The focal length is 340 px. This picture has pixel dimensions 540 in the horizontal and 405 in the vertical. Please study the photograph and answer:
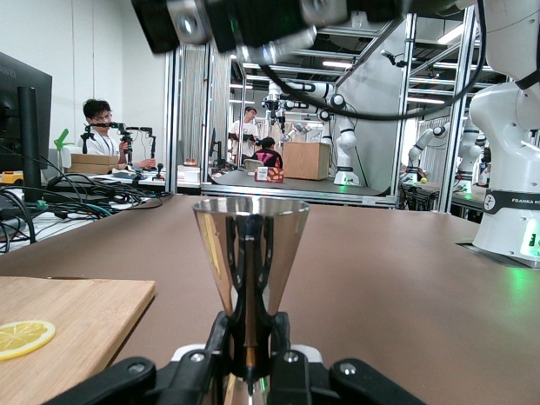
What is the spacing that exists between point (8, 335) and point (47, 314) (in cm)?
4.7

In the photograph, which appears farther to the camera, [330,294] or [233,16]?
[330,294]

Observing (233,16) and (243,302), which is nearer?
(243,302)

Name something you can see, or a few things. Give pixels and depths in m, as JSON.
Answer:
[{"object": "metal jigger", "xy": [250, 254], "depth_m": 0.116}]

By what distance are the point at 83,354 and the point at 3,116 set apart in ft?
2.993

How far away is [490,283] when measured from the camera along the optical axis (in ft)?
1.868

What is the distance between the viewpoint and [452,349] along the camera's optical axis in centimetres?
35.2

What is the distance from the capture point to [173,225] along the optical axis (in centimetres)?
86.6

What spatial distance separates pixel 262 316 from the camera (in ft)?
0.412

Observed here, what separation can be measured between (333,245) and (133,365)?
0.687 metres

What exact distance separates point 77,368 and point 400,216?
3.928 feet

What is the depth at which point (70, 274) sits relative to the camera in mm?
491

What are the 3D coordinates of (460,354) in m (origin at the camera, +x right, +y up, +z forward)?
(0.199, -0.158, 0.346)

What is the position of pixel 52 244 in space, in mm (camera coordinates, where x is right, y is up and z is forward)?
(-410, -80, 633)

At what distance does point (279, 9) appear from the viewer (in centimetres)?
21.8

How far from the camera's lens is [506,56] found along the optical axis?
1.966ft

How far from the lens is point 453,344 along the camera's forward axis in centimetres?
36.5

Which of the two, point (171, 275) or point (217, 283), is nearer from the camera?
point (217, 283)
